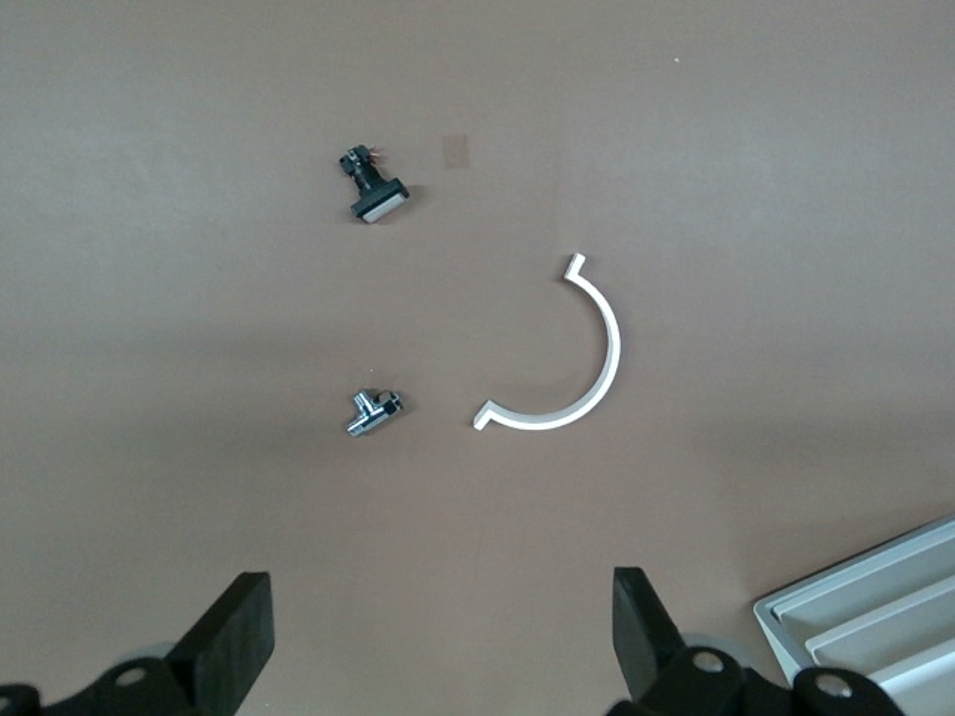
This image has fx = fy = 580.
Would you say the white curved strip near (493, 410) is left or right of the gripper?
Right
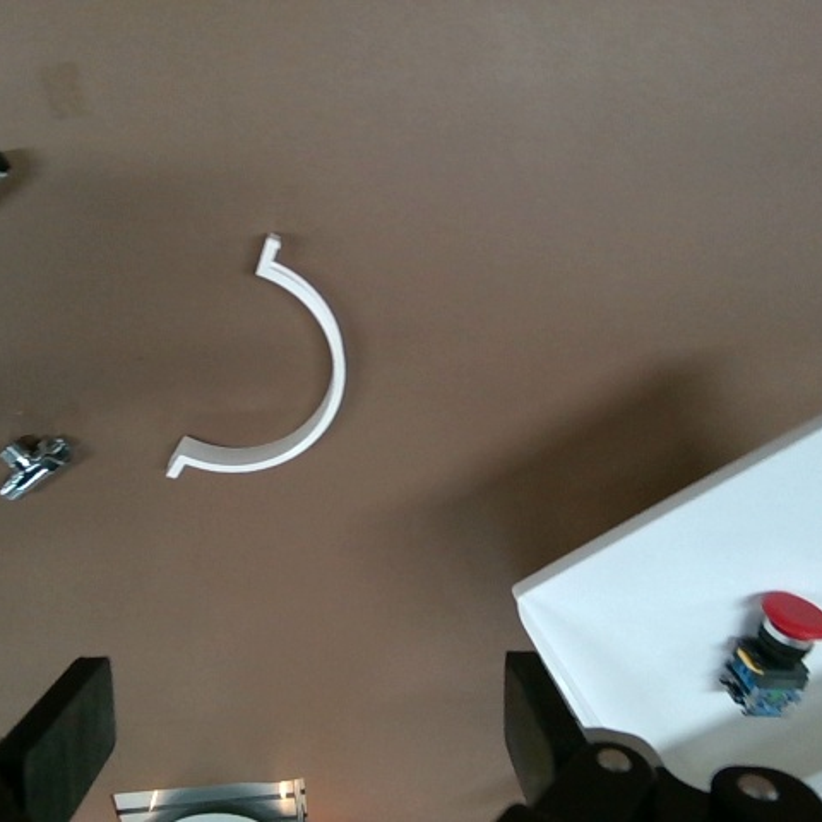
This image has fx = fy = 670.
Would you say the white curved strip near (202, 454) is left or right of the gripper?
Left
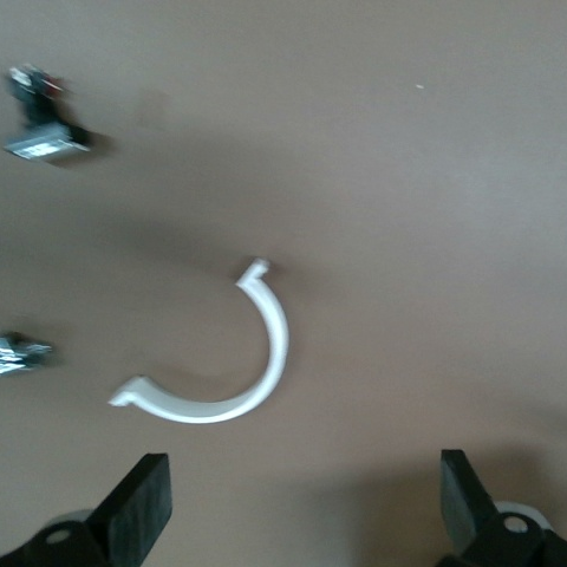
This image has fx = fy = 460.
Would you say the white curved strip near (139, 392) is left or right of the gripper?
Left
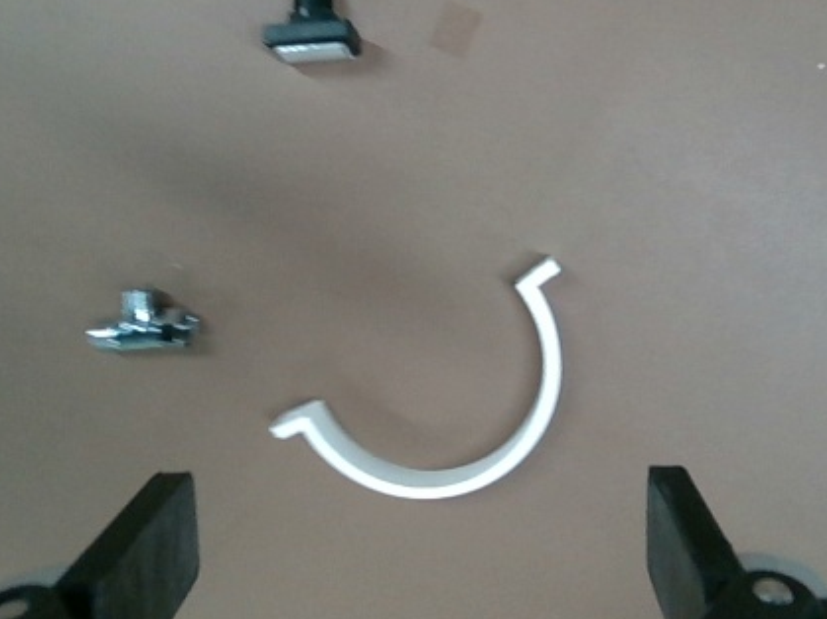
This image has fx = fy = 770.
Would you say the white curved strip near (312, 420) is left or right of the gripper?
Left
